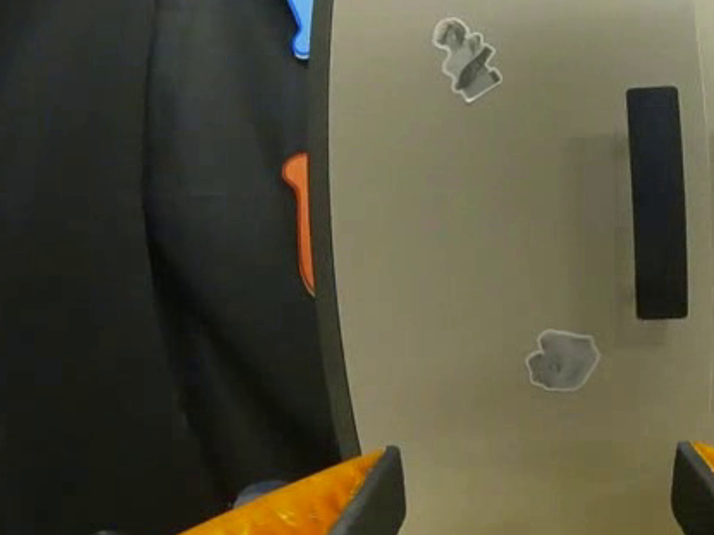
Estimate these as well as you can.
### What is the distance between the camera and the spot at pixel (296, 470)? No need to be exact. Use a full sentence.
The spot at pixel (296, 470) appears at a camera distance of 37 inches.

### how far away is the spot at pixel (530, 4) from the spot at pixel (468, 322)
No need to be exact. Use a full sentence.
distance from the spot at pixel (468, 322) to the spot at pixel (530, 4) is roughly 8 inches

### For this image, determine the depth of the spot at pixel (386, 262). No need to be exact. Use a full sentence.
Judging by eye, the spot at pixel (386, 262) is 12 inches from the camera.

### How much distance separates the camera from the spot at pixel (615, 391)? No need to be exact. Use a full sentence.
The distance between the lens and the spot at pixel (615, 391) is 11 inches.

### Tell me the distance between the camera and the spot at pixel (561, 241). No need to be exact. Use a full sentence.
The spot at pixel (561, 241) has a depth from the camera of 11 inches.

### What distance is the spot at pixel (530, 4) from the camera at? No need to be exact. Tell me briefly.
The spot at pixel (530, 4) sits 10 inches from the camera.

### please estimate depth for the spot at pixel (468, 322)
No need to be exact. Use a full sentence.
The spot at pixel (468, 322) lies at roughly 12 inches from the camera.

